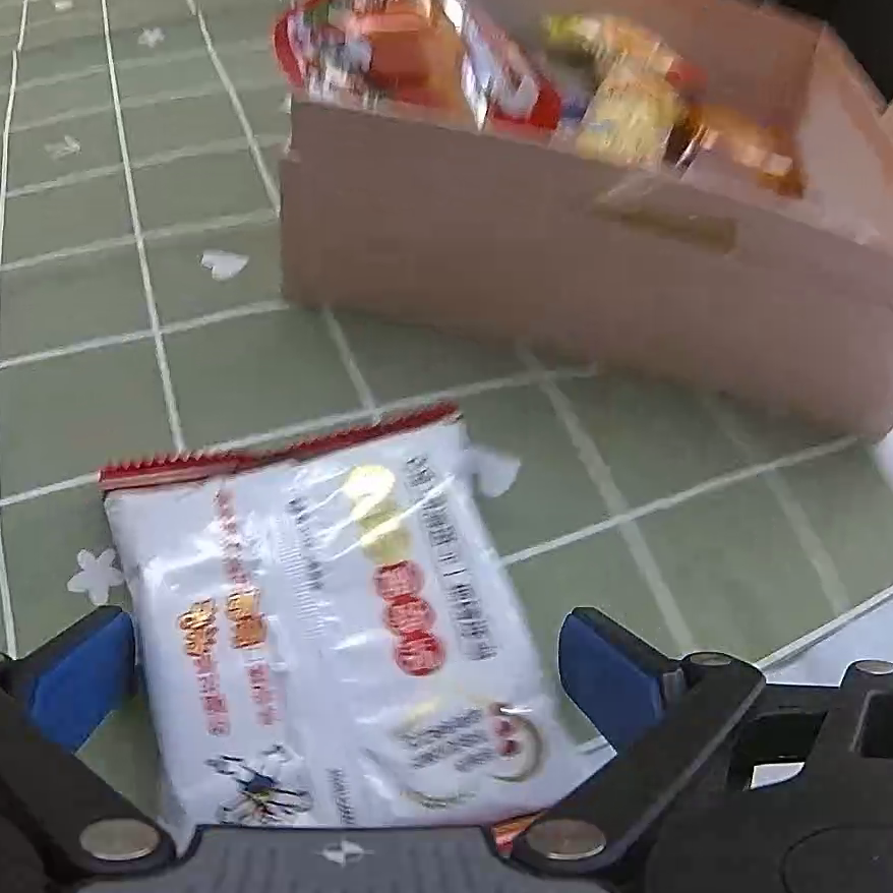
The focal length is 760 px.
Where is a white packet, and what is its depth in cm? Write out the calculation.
Position in the image: (334, 635)
Edge pixels: (145, 679), (516, 596)
Size in pixels = sqrt((516 - 145)^2 + (679 - 596)^2) = 380 px
Real size ≈ 7.5 cm
Distance = focal length * real size / size in pixels = 760 * 7.5 / 380 = 15.0 cm
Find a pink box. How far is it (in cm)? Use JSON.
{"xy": [589, 269], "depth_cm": 18.8}
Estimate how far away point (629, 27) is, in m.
0.271
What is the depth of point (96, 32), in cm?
36.0
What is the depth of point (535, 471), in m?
0.190
